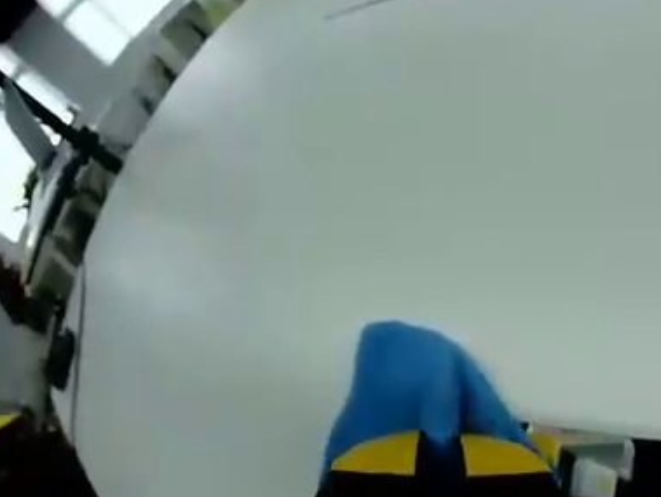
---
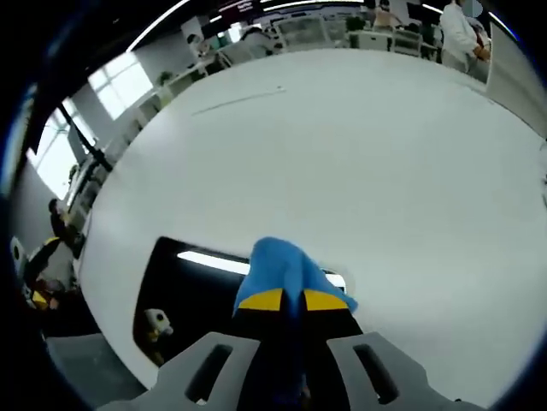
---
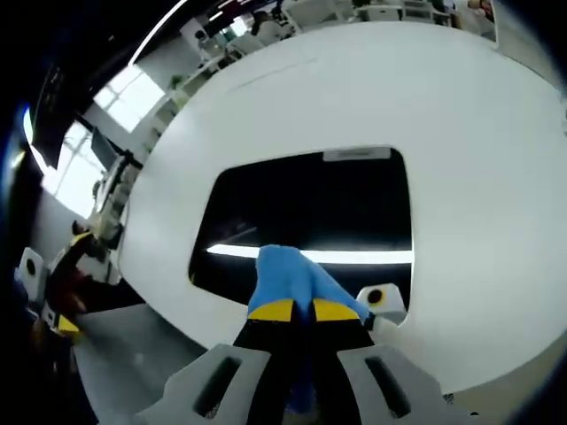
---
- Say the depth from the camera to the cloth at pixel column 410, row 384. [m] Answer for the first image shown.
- 0.117 m
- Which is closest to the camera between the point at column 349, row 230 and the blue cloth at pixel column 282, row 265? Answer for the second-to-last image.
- the blue cloth at pixel column 282, row 265
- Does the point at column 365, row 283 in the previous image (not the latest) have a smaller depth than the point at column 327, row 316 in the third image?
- no
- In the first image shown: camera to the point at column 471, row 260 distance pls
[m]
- 0.152 m
